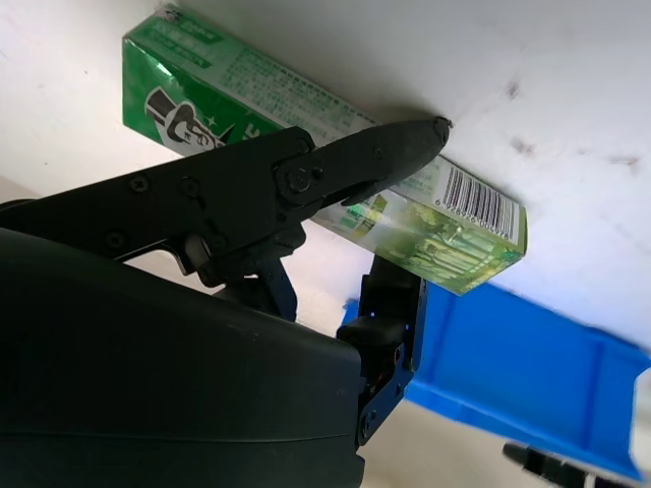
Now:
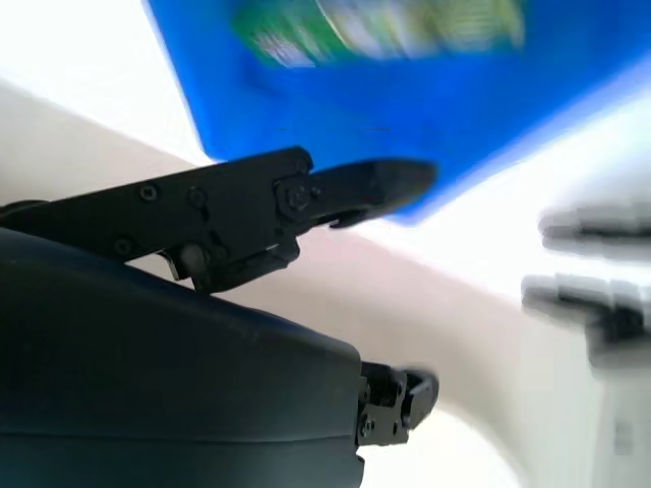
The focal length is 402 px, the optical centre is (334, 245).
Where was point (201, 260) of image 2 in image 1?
on the gripper
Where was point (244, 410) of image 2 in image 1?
on the gripper
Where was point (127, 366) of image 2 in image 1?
on the gripper
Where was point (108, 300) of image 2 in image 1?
on the gripper
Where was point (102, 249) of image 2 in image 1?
on the gripper
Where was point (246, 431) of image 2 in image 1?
on the gripper
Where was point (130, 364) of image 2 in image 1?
on the gripper
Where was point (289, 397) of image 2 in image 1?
on the gripper
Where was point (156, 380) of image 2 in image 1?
on the gripper
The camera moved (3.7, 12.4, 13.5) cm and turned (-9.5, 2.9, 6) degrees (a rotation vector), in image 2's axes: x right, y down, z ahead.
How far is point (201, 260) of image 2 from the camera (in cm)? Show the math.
Match in image 1: it moves with the camera, so can't triangulate
Depth ≈ 7.8 cm
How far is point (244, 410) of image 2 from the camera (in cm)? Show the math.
Match in image 1: it moves with the camera, so can't triangulate
Depth ≈ 6.8 cm
